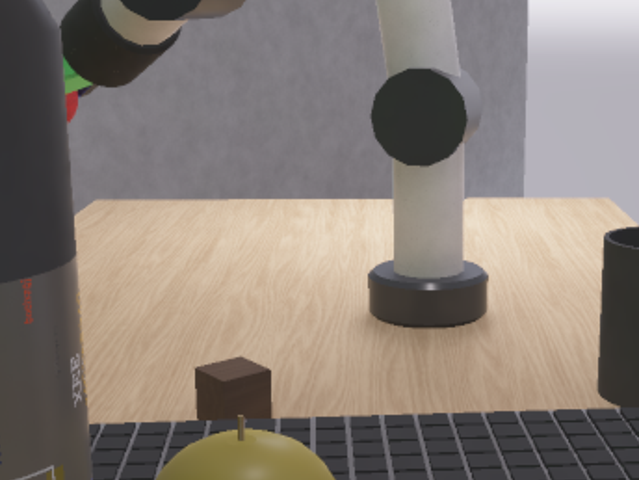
[INFO] the block at pixel (233, 389) distance from lens: 636 mm.
[INFO] real distance the block at pixel (233, 389) to the point at (75, 54): 288 mm.
[INFO] closer to viewer the point at (638, 231) vs the point at (49, 341): The point at (49, 341).
[INFO] camera range to the point at (75, 54): 789 mm.
[INFO] farther target (the point at (93, 445), the point at (463, 285)): The point at (463, 285).
